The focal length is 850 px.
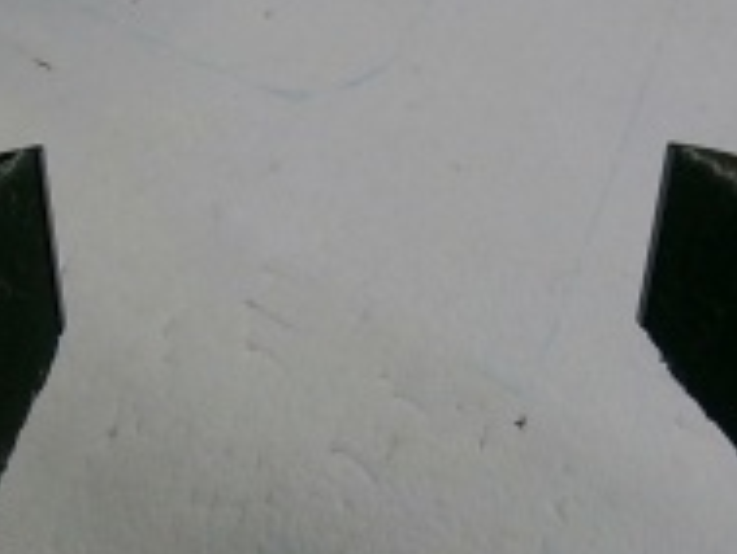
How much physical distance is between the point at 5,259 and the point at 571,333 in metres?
0.15

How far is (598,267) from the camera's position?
22.0 centimetres

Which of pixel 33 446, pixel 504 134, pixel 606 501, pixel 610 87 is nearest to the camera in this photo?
pixel 33 446

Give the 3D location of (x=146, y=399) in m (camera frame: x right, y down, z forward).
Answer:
(-0.046, 0.025, 0.172)

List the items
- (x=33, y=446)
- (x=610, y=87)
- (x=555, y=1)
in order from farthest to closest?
(x=555, y=1) → (x=610, y=87) → (x=33, y=446)

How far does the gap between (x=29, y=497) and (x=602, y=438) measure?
0.392 feet

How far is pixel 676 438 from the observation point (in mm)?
195

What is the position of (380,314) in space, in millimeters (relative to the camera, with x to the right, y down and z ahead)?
(2, 8, 197)

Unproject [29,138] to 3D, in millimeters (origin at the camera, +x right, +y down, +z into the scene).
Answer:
(-86, -35, 205)

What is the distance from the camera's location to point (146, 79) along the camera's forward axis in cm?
22.6

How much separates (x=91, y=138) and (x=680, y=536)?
0.16m

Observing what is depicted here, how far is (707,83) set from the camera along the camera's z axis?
0.900 feet

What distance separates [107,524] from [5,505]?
0.02m

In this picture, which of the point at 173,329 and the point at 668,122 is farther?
the point at 668,122

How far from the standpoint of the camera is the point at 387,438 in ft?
0.59

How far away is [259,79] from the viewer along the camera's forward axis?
9.25 inches

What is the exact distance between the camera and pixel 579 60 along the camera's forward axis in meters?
0.27

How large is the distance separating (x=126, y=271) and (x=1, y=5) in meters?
0.10

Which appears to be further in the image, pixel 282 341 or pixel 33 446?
pixel 282 341

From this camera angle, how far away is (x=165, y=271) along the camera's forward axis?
0.19m

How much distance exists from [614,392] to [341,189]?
0.08 m

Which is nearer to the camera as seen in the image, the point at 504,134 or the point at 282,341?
the point at 282,341

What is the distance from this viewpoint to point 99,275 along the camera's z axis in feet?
0.61
